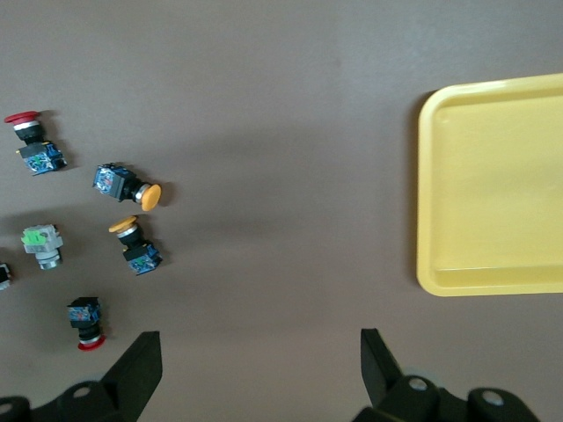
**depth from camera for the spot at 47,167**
about 444 millimetres

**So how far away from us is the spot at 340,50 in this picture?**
about 393 millimetres

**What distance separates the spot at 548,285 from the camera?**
about 430 millimetres

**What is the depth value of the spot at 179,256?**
about 497 millimetres

